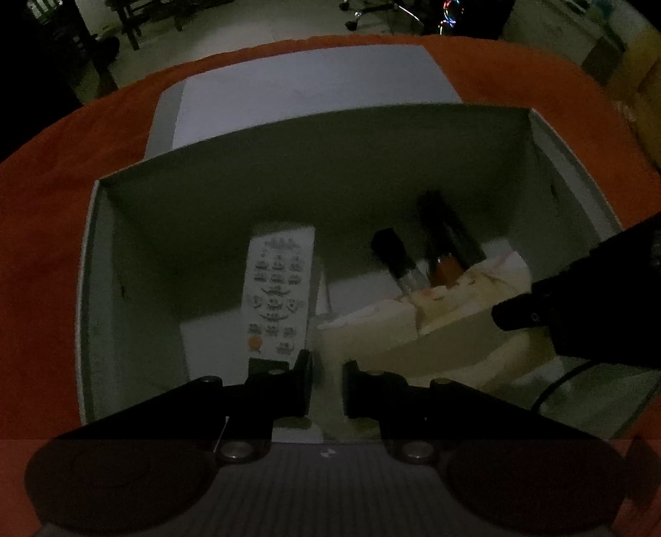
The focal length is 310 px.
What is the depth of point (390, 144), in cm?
19.8
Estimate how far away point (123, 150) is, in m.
0.291
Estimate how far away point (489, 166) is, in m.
0.233
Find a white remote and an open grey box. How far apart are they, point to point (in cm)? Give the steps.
White remote: pixel (277, 289), depth ≈ 20.5 cm
Open grey box: pixel (289, 178), depth ≈ 20.4 cm
Gap across the image ≈ 7.8 cm
Depth gap = 20.5 - 20.4 = 0.1 cm
Total distance = √(gap across the image² + depth gap²) = √(7.8² + 0.1²) = 7.8 cm
